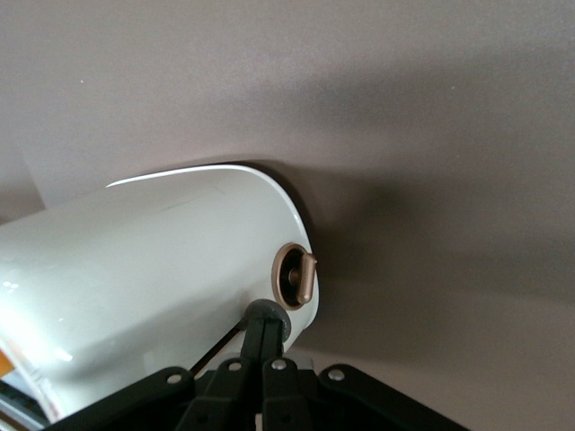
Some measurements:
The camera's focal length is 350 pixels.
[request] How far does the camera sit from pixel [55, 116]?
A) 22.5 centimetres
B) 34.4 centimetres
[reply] B
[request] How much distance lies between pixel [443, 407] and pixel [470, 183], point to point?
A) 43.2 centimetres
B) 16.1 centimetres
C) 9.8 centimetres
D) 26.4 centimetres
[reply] B
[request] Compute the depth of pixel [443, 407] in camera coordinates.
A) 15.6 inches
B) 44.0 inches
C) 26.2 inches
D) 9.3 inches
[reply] D
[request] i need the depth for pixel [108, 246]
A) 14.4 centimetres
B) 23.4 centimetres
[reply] A
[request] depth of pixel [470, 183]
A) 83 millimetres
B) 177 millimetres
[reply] B
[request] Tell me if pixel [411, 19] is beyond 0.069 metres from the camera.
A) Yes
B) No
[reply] A
